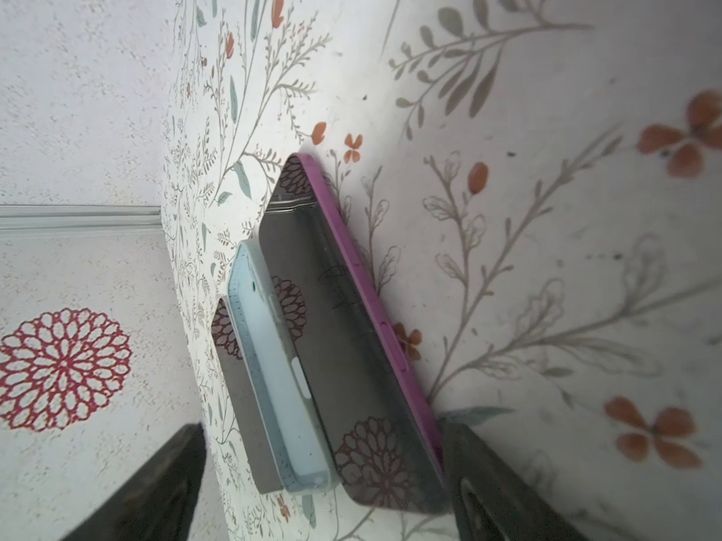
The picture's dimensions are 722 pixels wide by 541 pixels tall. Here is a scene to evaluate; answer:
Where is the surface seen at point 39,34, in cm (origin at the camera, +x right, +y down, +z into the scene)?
(-34.0, -23.7, 28.3)

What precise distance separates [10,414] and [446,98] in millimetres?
607

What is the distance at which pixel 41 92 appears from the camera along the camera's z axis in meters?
0.32

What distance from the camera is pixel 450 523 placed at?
10.8 centimetres

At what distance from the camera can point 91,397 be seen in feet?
1.36

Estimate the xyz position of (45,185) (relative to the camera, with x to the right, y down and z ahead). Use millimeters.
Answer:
(-475, -121, 405)

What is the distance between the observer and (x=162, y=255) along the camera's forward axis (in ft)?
1.86

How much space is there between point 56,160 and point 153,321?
27.0cm

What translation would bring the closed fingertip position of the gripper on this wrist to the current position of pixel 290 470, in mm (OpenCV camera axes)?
(-38, 78, 108)

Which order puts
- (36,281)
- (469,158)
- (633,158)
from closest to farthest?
(633,158), (469,158), (36,281)

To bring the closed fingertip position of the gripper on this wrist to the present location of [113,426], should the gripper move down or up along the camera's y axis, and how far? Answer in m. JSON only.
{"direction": "down", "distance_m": 0.167}

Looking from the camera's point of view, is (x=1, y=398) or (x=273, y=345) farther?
(x=1, y=398)

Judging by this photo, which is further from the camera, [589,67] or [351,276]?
[351,276]

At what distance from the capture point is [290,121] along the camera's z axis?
0.515 feet

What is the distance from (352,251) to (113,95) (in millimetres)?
443

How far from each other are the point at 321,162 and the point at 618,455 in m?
0.13

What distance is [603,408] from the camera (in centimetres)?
7.3

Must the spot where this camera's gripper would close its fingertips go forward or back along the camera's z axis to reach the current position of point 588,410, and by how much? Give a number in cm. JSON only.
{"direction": "back", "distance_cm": 2.1}

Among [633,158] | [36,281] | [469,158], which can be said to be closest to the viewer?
[633,158]

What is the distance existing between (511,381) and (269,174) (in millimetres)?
161

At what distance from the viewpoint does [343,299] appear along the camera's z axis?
0.434 ft

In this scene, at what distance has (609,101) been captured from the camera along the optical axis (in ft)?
0.21

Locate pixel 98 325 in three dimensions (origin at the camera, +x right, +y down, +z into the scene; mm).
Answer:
(-437, 86, 460)

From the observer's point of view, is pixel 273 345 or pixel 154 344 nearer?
pixel 273 345

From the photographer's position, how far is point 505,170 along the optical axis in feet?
0.27

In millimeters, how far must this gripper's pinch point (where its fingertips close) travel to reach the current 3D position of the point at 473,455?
42

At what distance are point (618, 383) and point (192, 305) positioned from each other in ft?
1.47
